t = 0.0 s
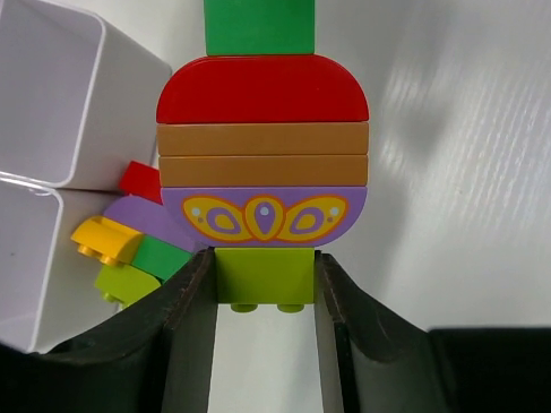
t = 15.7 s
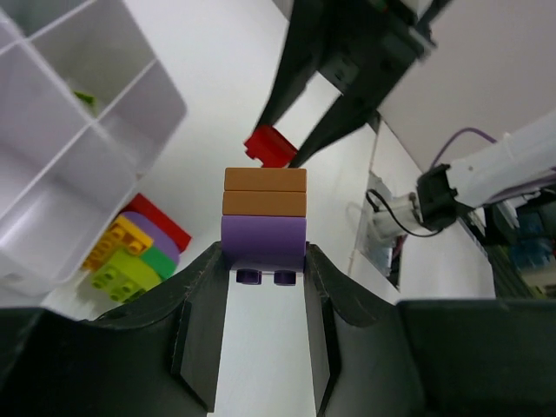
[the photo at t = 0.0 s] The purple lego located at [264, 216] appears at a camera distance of 13.6 centimetres.
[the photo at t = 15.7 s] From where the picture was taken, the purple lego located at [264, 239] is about 12.7 centimetres away.
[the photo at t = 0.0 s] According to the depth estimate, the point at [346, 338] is 7.7 centimetres from the camera.
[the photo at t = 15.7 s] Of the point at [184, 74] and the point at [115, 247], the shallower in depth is the point at [115, 247].
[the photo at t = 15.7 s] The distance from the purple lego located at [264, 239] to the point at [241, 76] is 43.2 centimetres.
